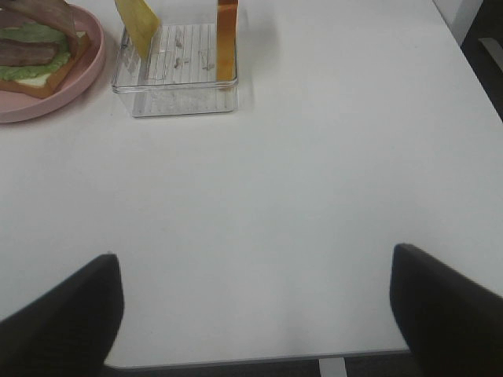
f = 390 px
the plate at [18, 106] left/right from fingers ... 10in to the left
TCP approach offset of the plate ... 14in
